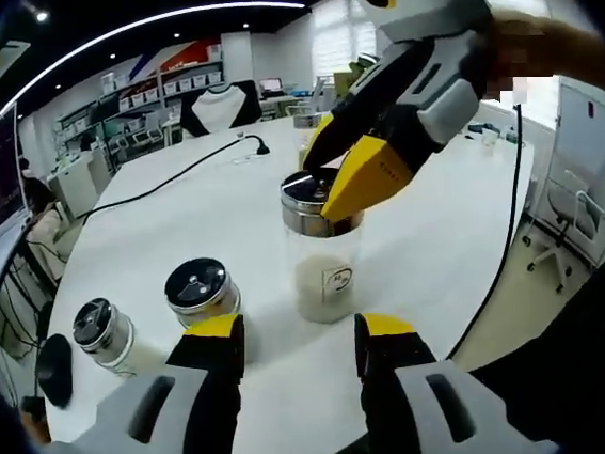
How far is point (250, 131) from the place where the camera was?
894 mm

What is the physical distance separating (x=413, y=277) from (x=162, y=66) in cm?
556.2

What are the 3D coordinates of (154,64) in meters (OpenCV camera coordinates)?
(-3.222, -3.448, 3.070)

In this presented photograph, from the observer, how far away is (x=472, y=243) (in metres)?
0.24

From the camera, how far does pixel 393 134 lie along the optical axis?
0.278 ft

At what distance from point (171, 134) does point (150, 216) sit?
3472 millimetres

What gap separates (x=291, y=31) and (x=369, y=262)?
5393mm

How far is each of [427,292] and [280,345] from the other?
0.504 ft

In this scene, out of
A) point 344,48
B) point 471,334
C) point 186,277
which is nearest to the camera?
point 186,277

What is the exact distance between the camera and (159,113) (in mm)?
3245

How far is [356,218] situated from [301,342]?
0.12 meters

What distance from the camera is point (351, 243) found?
0.14 m

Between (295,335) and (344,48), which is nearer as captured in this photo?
(295,335)

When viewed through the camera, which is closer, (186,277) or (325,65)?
(186,277)

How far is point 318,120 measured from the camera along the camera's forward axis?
0.39 m

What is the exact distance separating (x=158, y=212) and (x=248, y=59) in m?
5.28

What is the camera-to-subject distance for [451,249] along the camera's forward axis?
0.796ft

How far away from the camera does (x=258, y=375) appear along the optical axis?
0.15 meters

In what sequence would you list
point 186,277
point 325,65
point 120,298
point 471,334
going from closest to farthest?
point 186,277 → point 471,334 → point 120,298 → point 325,65

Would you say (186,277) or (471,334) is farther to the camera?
(471,334)

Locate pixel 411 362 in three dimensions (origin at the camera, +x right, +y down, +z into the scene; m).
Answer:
(0.041, 0.052, 0.066)

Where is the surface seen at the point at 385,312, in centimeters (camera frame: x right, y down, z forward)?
(7.8, 8.0, 18.9)

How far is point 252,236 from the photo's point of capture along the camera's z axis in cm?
29.8
